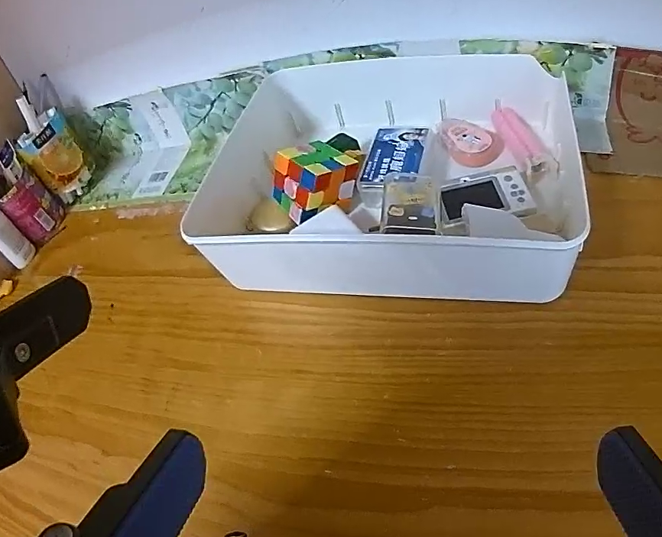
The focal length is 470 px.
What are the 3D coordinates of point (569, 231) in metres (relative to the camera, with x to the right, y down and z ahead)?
(0.175, -0.029, 0.319)

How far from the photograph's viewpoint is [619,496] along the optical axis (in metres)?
0.080

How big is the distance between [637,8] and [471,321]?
0.335 m

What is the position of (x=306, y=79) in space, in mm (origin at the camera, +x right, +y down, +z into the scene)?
(-32, -207, 492)

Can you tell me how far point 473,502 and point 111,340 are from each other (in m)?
0.375

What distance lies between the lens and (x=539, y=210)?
379 millimetres

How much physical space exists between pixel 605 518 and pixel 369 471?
16.5 centimetres

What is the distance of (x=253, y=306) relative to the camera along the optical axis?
0.420 metres

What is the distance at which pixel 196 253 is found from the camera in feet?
1.596

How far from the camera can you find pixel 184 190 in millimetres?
558

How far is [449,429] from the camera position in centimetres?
30.6

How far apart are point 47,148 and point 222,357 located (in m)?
0.423

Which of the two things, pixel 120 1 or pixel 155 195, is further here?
pixel 155 195

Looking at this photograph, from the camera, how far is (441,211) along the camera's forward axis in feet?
1.272

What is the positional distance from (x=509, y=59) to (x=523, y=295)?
241mm

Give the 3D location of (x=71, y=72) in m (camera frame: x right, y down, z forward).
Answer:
(-0.370, -0.272, 0.546)

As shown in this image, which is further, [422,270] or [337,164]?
[337,164]

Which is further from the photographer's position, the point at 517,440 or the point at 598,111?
the point at 598,111

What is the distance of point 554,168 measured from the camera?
403 mm

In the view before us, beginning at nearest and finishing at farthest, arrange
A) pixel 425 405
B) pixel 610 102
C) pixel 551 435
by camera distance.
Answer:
pixel 551 435
pixel 425 405
pixel 610 102

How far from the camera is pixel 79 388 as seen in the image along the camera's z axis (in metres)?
0.426

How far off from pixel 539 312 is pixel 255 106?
341 millimetres

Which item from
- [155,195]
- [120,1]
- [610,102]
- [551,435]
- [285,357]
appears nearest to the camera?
[551,435]
